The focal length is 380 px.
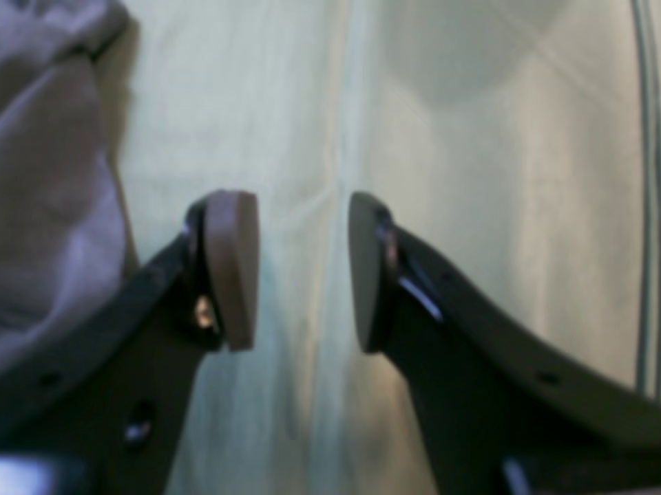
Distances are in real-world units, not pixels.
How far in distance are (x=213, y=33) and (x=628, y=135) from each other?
217 mm

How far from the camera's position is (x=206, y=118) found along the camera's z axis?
204 mm

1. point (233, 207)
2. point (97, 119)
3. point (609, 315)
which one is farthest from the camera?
point (97, 119)

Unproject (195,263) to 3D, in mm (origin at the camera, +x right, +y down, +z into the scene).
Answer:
(-31, 4, 84)

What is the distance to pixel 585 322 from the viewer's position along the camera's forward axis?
6.18 inches

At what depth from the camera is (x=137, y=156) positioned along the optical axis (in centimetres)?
20.4

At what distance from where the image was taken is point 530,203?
0.17 meters

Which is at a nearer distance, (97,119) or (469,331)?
(469,331)

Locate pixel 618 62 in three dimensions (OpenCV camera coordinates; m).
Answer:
(0.129, -0.084, 0.178)

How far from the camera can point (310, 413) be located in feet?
0.54

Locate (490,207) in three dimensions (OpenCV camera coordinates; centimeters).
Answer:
(7.1, -1.8, 17.3)

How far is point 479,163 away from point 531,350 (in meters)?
0.13

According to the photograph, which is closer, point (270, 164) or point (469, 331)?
point (469, 331)

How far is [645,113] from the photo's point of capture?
0.17 meters

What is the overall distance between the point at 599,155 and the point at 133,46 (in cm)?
25.5

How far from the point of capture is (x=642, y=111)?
17.3cm

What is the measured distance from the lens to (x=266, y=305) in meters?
0.18

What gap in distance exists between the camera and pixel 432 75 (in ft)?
0.63

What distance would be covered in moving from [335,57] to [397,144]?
6.1cm

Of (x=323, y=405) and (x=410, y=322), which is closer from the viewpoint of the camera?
(x=410, y=322)

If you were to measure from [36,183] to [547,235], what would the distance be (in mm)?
250

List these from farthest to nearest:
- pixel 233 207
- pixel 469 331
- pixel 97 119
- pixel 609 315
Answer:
1. pixel 97 119
2. pixel 609 315
3. pixel 233 207
4. pixel 469 331

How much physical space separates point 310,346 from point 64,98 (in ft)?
0.62
